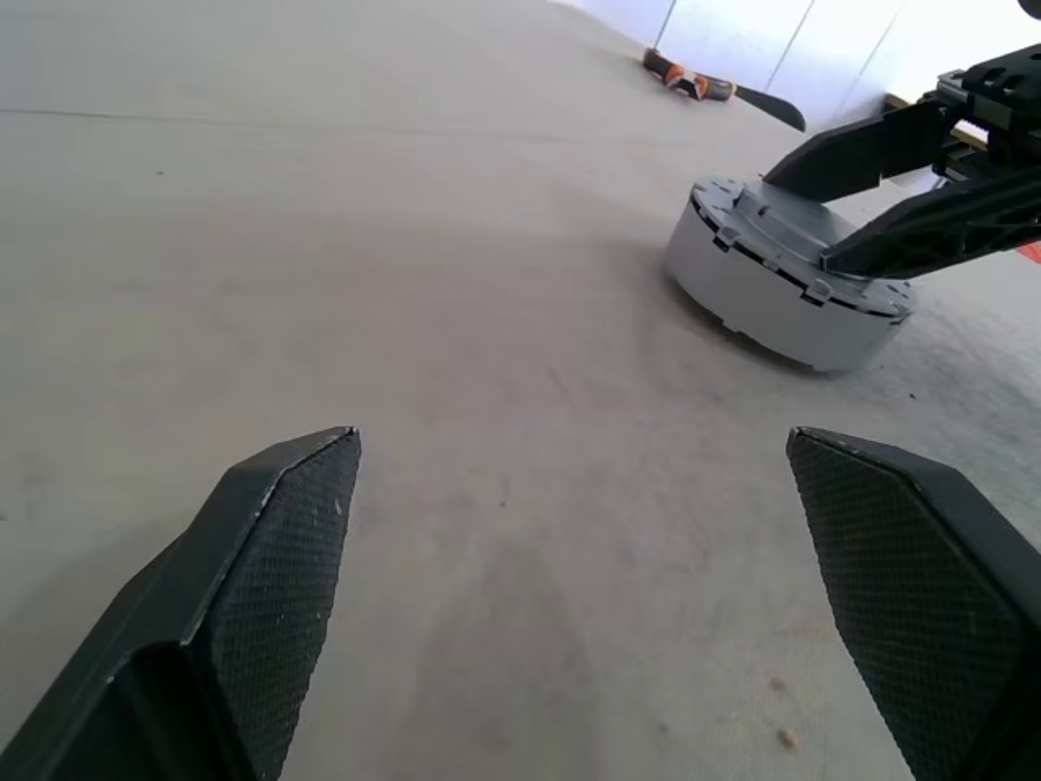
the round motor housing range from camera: 21.9 cm
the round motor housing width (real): 8.7 cm
